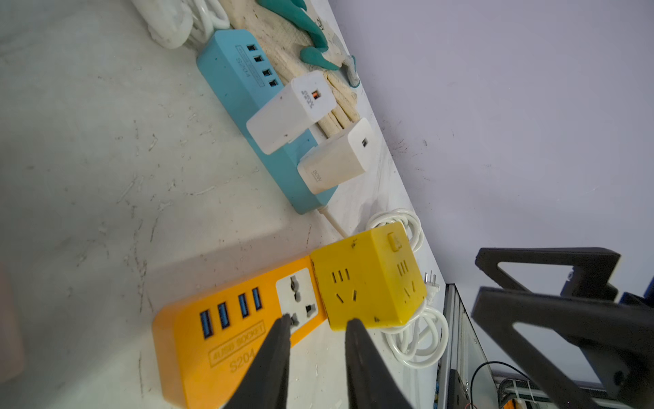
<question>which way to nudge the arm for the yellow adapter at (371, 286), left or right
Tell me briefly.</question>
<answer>Confirmed: right.</answer>
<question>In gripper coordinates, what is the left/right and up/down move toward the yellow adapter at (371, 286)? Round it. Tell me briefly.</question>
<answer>Move the gripper 0.03 m right and 0.03 m down.</answer>
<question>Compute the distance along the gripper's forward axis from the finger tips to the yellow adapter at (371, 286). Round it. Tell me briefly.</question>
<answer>Something like 0.05 m.</answer>
